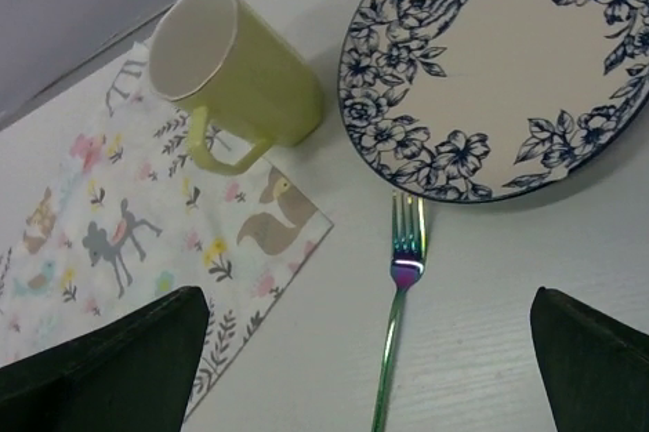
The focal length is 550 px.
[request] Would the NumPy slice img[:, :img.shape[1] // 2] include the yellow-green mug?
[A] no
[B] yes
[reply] [B] yes
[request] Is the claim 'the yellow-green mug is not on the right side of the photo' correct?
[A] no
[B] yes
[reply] [B] yes
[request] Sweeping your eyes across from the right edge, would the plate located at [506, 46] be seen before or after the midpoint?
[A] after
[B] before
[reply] [B] before
